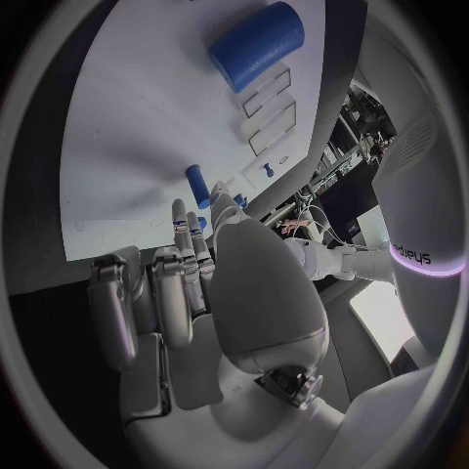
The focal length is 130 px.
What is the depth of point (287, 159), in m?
0.259
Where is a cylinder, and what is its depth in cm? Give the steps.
Pixel: (197, 185)
Edge pixels: (191, 166), (206, 207)
Apparent span = sqrt((206 - 191)^2 + (207 - 166)^2) = 44 px
True span ≈ 4.1 cm
Distance = focal length * true span / apparent span = 130 * 4.1 / 44 = 12.1 cm
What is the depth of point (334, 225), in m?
1.207
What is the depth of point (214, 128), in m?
0.117
